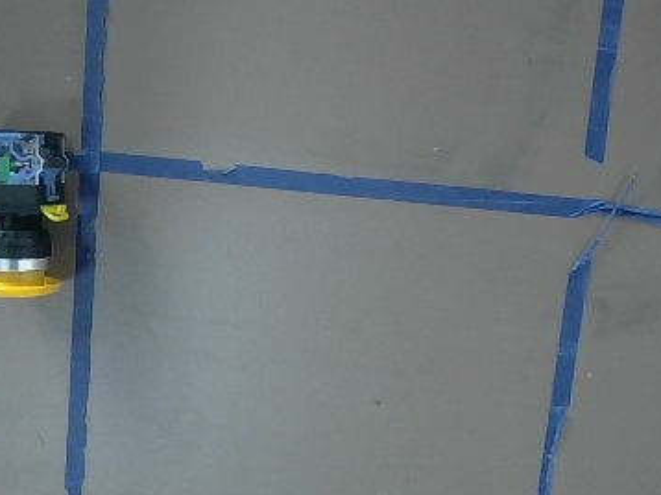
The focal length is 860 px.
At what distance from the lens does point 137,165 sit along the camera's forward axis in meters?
0.429

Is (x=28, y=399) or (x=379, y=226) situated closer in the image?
(x=379, y=226)

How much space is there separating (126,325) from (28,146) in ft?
0.326

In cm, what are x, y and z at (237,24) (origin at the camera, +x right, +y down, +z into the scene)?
(-4.4, -10.6, 41.2)

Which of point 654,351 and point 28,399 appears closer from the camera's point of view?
point 654,351

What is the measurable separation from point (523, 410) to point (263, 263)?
15.0cm

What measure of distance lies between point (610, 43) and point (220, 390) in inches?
10.12

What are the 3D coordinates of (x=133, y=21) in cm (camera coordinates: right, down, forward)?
(-9.3, -10.8, 41.8)

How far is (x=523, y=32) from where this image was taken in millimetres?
398

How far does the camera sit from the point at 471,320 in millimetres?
423

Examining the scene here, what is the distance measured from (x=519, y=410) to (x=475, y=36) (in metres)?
0.187

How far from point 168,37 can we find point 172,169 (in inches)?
2.46

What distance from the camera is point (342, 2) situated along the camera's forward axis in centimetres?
40.5

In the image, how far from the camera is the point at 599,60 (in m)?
0.396

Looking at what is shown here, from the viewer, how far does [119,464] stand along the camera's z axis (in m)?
0.456

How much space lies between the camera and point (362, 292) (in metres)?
0.427

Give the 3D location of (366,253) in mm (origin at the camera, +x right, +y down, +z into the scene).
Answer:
(18, 3, 423)

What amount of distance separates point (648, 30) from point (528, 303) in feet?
0.470

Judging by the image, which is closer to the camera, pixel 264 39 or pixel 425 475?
pixel 264 39

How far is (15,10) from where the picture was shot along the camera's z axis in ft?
1.388

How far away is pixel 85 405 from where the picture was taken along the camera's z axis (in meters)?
0.452
